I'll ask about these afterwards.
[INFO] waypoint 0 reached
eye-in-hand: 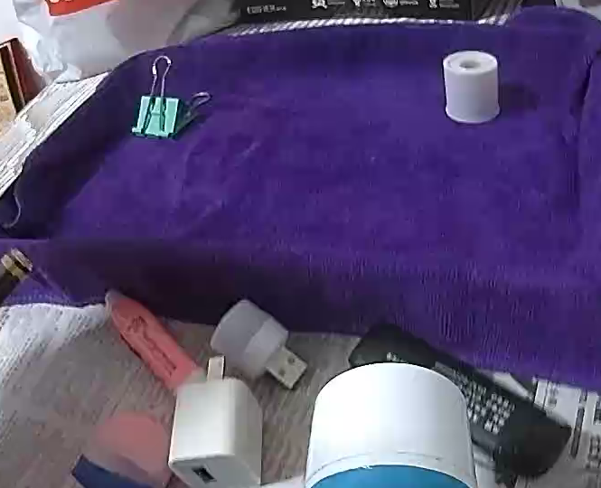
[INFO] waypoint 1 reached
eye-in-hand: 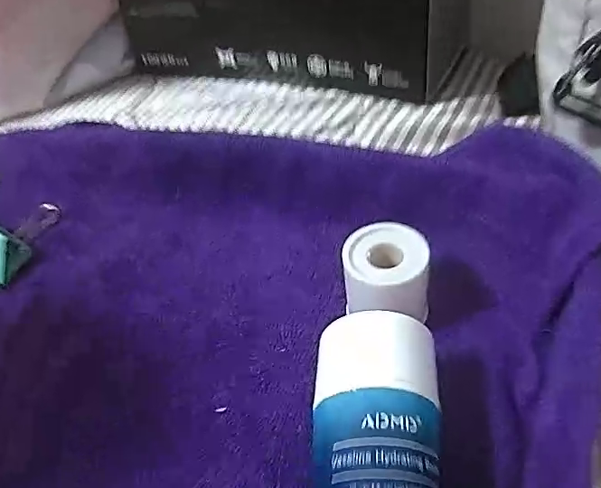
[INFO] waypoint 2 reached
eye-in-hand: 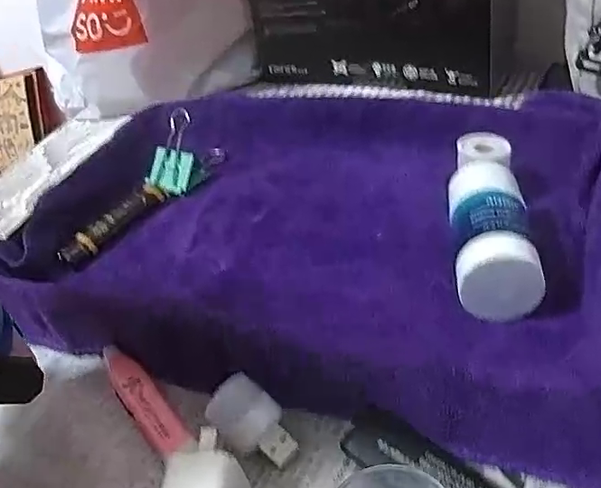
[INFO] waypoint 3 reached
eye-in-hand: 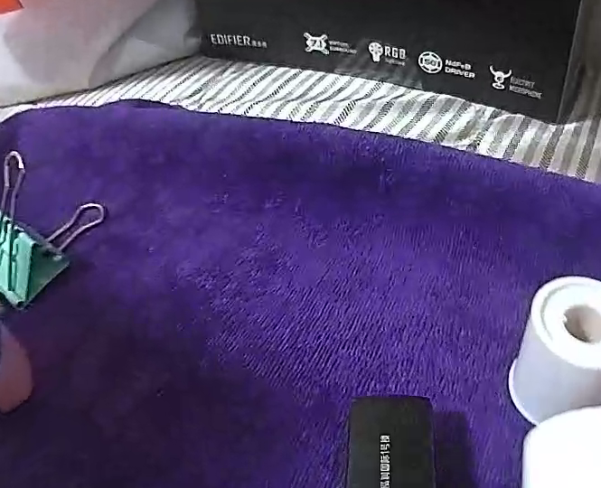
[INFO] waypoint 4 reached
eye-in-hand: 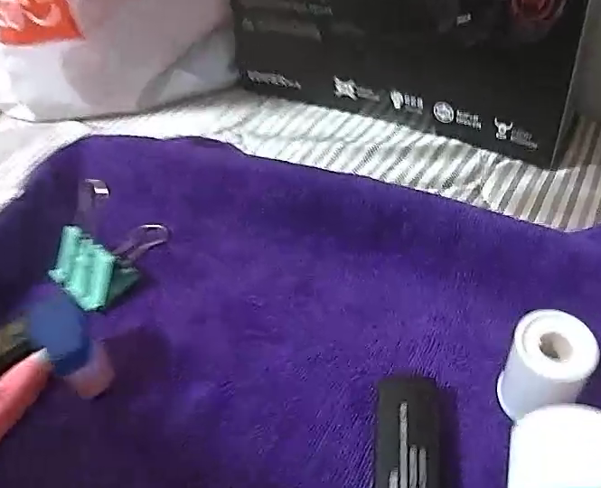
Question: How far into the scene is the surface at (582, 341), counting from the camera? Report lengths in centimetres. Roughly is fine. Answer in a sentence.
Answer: Its depth is about 16cm.

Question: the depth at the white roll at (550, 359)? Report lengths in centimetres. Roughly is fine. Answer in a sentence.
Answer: The depth is 16cm.

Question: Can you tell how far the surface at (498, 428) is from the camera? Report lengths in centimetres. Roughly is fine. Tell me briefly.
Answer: Roughly 17cm.

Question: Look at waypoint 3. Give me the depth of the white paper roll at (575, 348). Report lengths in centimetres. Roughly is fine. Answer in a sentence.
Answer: The camera is 11cm from the white paper roll at (575, 348).

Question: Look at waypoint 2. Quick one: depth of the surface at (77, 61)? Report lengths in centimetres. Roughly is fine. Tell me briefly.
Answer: Looks like 49cm.

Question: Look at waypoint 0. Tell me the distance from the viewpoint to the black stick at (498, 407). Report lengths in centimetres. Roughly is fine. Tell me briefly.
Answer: Close to 16cm.

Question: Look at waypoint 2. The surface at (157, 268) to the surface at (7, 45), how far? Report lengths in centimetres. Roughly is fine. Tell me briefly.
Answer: Estimated: 78cm.

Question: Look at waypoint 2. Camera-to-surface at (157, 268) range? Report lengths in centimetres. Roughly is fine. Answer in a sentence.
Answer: The surface at (157, 268) sits about 30cm away.

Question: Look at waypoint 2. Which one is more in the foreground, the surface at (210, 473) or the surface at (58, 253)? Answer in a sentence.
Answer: The closer one is the surface at (210, 473).

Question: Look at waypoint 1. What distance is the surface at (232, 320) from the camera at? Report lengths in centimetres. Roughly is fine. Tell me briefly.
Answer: Close to 21cm.

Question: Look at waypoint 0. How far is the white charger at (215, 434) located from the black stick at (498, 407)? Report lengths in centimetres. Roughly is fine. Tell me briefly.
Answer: approx 9cm

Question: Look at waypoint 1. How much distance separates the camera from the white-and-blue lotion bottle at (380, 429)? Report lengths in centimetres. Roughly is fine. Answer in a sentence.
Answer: It's roughly 13cm from the lens.

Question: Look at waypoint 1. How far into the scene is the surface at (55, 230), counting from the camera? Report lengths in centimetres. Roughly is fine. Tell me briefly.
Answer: About 27cm from the camera.

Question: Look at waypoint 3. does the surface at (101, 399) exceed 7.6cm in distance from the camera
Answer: yep

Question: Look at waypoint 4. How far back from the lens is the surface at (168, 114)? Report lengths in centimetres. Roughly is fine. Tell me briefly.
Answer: About 37cm.

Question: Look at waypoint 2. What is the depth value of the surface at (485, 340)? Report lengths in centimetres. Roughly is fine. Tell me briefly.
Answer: Close to 21cm.

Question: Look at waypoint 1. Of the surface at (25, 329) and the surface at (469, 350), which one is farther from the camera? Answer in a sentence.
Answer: That's the surface at (25, 329).

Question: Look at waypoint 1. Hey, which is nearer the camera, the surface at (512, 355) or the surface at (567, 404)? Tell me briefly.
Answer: The surface at (567, 404), by the look of it.

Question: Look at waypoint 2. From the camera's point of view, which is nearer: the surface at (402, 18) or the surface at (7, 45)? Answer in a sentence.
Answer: The nearer one is the surface at (402, 18).

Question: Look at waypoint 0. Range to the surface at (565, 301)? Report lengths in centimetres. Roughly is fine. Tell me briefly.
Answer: Roughly 16cm.

